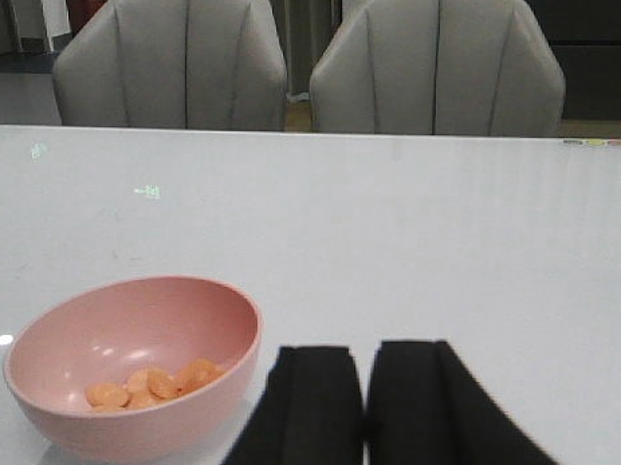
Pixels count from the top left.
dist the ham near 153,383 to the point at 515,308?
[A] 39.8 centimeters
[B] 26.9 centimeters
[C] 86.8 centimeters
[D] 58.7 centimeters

[B]

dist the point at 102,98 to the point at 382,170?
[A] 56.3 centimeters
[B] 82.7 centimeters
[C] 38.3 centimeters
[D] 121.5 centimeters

[B]

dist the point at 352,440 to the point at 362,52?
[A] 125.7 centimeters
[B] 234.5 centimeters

[A]

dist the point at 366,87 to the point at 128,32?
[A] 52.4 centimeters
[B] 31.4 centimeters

[A]

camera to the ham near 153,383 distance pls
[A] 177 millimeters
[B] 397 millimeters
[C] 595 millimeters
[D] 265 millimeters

[B]

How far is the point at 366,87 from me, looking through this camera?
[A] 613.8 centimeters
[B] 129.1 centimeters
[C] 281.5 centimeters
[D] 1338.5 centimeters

[B]

